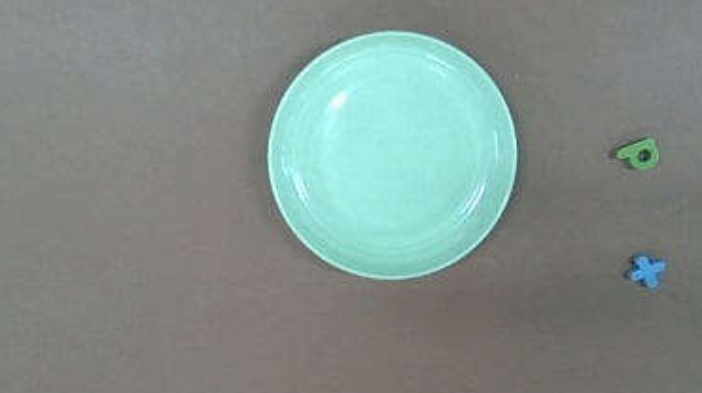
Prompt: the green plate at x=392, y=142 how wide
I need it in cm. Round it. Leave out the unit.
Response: 20

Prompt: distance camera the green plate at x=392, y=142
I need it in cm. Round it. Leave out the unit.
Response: 61

